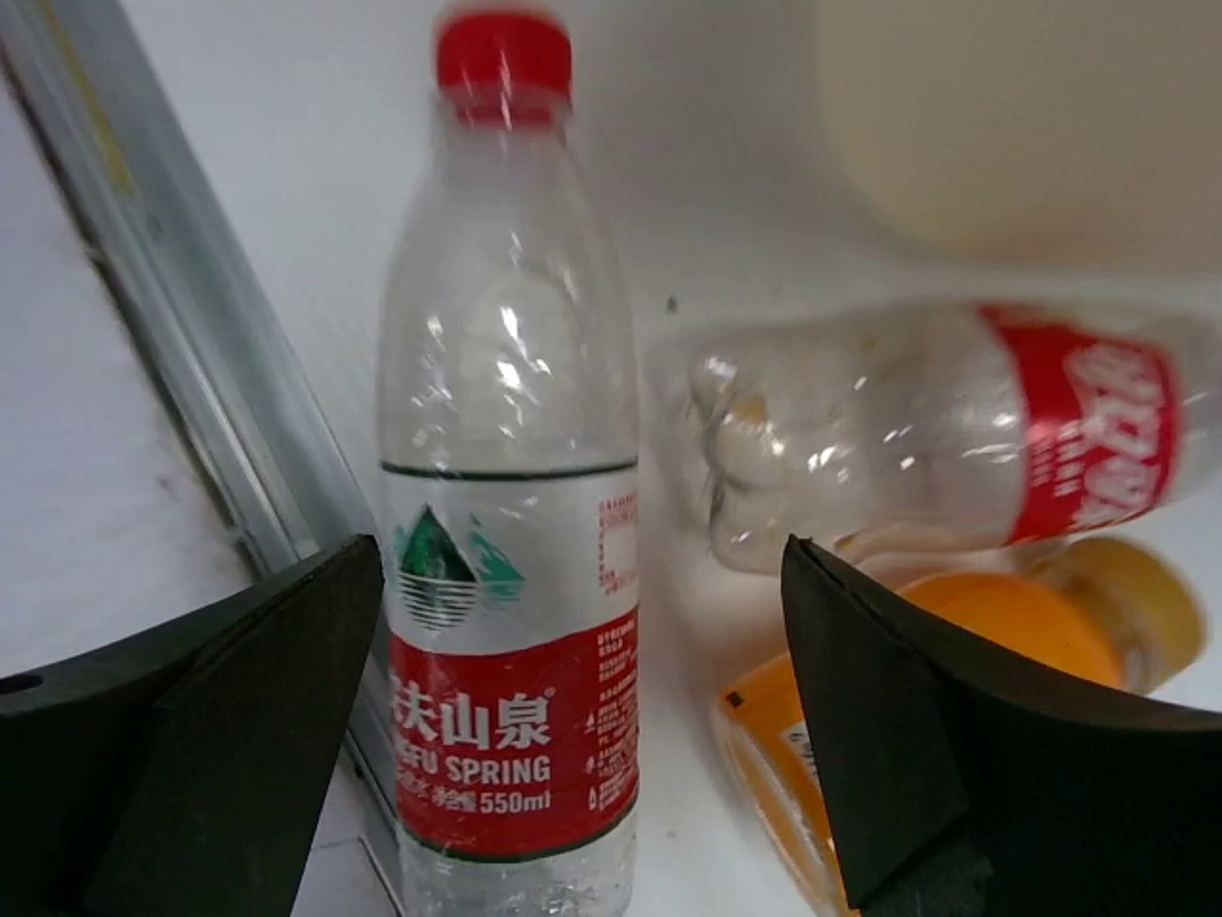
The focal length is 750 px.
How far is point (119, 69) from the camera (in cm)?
20.8
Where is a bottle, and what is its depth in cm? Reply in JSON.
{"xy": [919, 428], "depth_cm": 16.6}
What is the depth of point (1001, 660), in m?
0.086
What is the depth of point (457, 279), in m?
0.174
